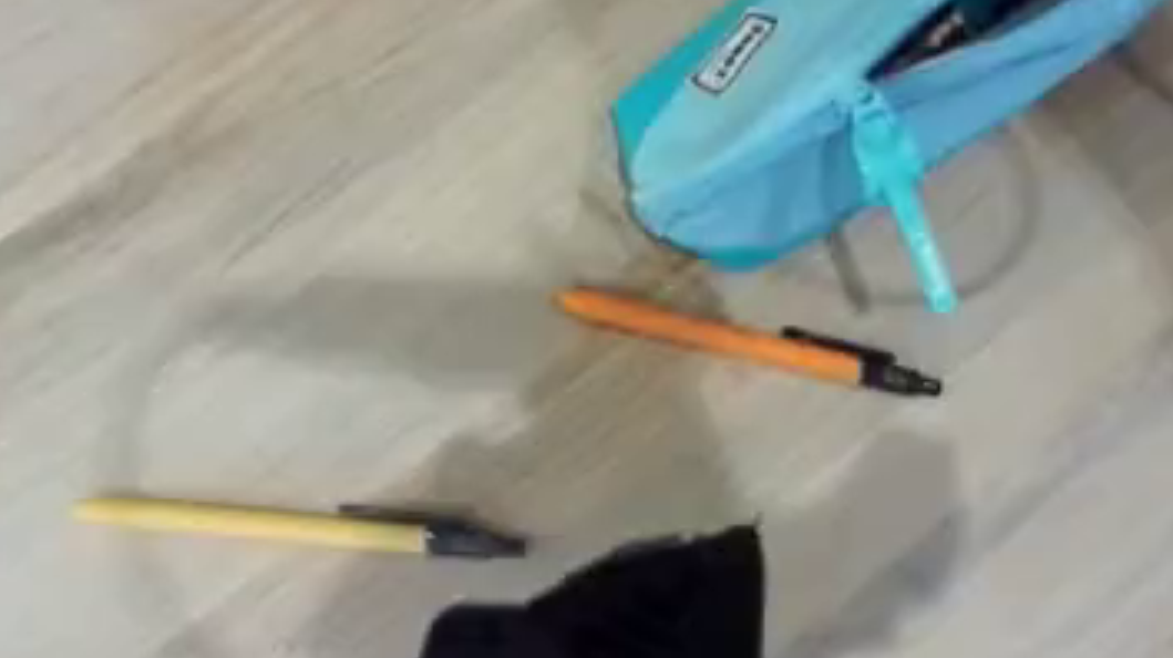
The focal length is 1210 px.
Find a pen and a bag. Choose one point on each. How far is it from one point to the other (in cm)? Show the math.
Pen: pixel (819, 357), depth ≈ 45.0 cm
Bag: pixel (789, 124), depth ≈ 35.9 cm
Difference across the image ≈ 6.2 cm
Depth difference = 45.0 − 35.9 = 9.1 cm
Straight-line distance = √(difference across the image² + depth difference²) = √(6.2² + 9.1²) = 11.0 cm
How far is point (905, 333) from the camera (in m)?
0.466
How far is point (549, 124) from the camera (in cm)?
43.3
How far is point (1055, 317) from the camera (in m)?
0.479
